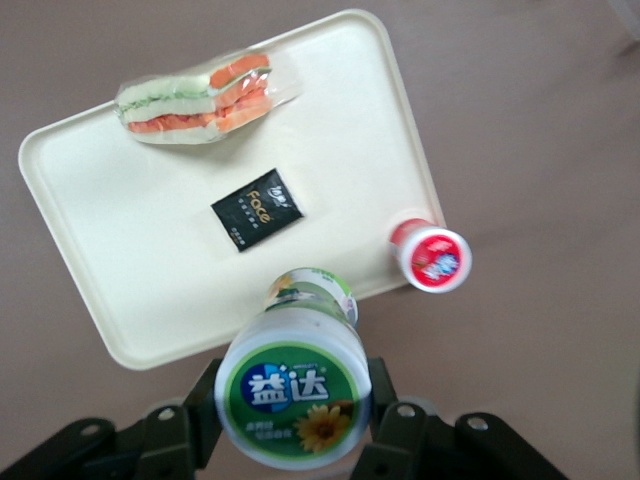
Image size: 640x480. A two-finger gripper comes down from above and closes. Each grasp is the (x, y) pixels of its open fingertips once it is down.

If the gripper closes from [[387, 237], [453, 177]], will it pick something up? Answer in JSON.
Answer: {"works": false, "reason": "slips"}

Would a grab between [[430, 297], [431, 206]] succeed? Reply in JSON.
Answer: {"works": true}

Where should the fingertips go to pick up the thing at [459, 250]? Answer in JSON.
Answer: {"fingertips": [[397, 284], [457, 221]]}

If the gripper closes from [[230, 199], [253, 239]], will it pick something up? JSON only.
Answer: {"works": false, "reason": "too_narrow"}

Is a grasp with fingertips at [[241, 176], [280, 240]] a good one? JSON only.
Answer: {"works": true}

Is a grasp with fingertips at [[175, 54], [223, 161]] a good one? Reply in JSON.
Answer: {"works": true}

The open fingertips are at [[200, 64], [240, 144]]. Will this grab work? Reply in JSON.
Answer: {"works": true}

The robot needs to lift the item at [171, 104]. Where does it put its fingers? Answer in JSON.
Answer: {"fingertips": [[164, 59], [217, 160]]}

